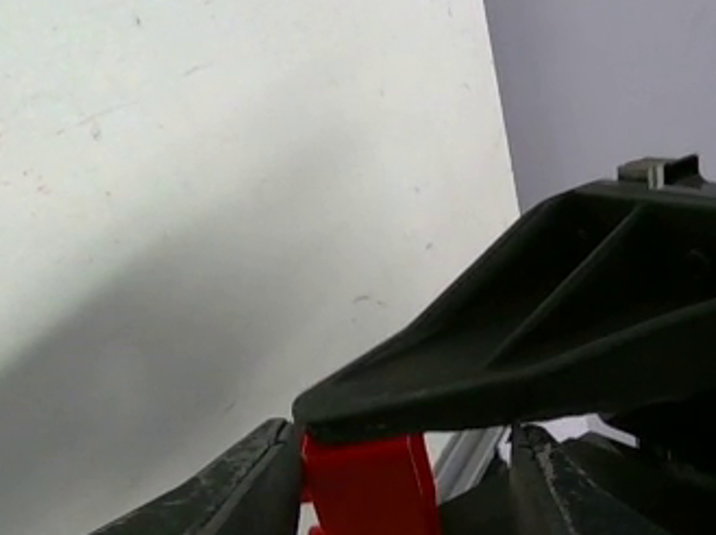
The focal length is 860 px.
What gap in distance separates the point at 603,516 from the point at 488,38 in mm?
555

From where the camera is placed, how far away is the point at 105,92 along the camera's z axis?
12.47 inches

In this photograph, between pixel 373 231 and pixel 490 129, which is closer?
pixel 373 231

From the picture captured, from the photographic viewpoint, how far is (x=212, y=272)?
14.35 inches

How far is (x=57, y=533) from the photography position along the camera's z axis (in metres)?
0.30

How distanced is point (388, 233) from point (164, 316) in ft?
0.60

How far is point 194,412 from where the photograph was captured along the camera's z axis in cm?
35.5

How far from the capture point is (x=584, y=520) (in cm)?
9.3

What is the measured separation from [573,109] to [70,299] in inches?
18.41

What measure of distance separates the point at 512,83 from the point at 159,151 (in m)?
0.40

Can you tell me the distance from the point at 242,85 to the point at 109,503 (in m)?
0.18

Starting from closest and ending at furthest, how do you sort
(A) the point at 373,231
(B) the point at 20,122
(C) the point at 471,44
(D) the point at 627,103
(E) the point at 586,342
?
(E) the point at 586,342 < (B) the point at 20,122 < (A) the point at 373,231 < (C) the point at 471,44 < (D) the point at 627,103

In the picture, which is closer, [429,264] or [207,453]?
[207,453]

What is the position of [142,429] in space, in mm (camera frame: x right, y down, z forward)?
(-82, 62, 331)

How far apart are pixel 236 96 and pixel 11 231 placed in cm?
12.6

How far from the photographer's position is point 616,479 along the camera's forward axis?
0.17m

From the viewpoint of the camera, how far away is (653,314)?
155mm

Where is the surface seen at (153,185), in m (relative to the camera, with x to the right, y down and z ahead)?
(-0.077, -0.030, 0.336)

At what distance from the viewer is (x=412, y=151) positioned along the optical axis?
51.5cm

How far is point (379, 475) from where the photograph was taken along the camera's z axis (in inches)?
5.81

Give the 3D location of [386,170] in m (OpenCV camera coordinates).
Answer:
(0.017, -0.054, 0.489)

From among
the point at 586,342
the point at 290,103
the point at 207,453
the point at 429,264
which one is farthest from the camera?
the point at 429,264
